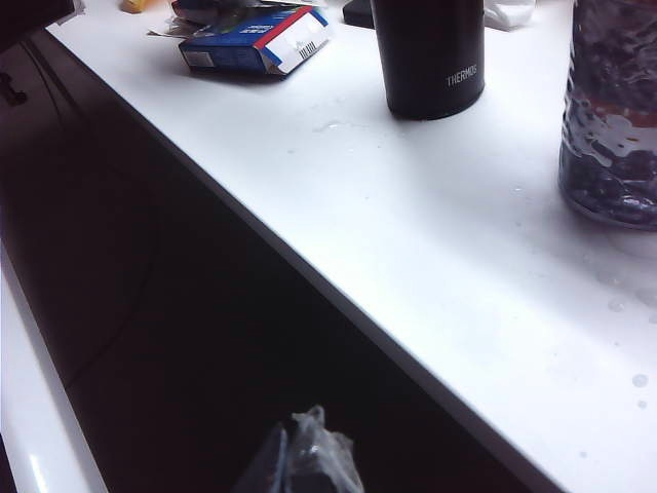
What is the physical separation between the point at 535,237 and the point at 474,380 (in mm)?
78

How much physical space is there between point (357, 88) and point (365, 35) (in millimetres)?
87

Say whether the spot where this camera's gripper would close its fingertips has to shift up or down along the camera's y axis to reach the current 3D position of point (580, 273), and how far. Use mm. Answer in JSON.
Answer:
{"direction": "up", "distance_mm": 25}

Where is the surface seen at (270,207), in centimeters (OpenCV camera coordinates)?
(-3.8, -2.2, 27.6)

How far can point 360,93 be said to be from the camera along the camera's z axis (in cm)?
34.1

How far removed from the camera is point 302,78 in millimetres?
379

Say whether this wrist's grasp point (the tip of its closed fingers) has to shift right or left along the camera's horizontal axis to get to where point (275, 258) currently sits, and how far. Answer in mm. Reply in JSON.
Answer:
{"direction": "left", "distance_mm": 25}

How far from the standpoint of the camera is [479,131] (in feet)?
0.92

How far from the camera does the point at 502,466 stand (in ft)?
0.55

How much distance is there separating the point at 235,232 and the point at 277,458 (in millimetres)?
220

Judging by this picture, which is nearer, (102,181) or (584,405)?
(584,405)

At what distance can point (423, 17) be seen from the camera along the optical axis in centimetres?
25.8

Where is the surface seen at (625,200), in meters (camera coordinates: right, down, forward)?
(0.124, -0.019, 0.200)

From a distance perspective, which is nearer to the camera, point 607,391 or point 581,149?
point 607,391

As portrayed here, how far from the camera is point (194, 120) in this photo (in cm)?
37.3

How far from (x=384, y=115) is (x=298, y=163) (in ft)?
0.23

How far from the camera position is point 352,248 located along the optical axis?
23.9 centimetres

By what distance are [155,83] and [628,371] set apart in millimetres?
435

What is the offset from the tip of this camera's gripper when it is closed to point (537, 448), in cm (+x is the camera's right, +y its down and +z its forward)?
(7.7, 3.1, 6.2)

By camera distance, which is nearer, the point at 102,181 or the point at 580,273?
the point at 580,273

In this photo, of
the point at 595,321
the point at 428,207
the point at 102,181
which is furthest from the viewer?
the point at 102,181

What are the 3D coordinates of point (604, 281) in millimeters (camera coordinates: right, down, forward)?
(111, 15, 194)

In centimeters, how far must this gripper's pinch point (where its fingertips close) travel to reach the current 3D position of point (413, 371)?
10.7

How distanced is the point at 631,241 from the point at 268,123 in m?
0.24

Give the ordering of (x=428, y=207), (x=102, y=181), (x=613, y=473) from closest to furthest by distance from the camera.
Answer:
(x=613, y=473), (x=428, y=207), (x=102, y=181)

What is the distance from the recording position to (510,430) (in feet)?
0.54

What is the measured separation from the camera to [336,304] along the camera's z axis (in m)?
0.23
